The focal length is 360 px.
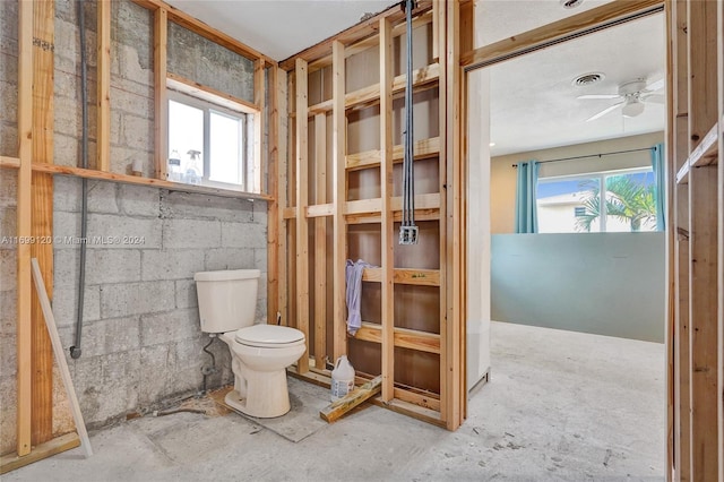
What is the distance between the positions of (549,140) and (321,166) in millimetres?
3596

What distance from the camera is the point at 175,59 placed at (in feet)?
7.54

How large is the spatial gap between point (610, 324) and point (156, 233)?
4628 mm

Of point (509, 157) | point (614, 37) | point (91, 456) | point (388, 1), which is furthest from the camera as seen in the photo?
point (509, 157)

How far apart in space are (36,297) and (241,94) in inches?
70.3

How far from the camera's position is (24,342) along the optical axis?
167 centimetres

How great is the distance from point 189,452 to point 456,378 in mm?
1404

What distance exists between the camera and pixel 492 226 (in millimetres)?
5746

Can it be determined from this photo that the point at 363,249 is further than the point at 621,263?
No

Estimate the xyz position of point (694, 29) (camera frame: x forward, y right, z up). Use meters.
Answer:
(0.97, 0.89, 0.57)

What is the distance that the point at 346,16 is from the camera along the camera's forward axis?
2285 mm

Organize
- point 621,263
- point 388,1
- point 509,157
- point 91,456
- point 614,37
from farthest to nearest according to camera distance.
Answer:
point 509,157, point 621,263, point 614,37, point 388,1, point 91,456

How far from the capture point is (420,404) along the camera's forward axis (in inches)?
86.8

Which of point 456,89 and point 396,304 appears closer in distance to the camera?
point 456,89

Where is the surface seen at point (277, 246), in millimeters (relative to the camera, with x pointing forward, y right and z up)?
(2855, -663, -40)

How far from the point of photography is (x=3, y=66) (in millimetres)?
1687

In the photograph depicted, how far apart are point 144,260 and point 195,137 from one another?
3.09ft

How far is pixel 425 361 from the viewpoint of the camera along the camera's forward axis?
7.39 feet

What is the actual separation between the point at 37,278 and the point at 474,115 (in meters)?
2.59

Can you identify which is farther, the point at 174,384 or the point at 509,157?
the point at 509,157

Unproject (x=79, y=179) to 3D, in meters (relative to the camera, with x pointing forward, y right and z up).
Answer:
(1.89, -1.47, 0.32)

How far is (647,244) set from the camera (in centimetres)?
401

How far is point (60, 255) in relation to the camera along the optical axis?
1.83m
